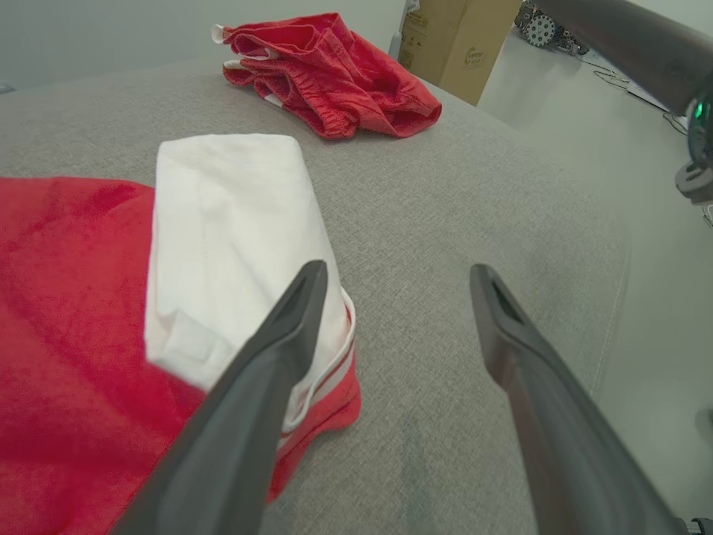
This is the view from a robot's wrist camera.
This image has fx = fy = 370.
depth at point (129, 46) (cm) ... 56.1
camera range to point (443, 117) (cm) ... 38.6
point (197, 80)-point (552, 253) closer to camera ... point (552, 253)
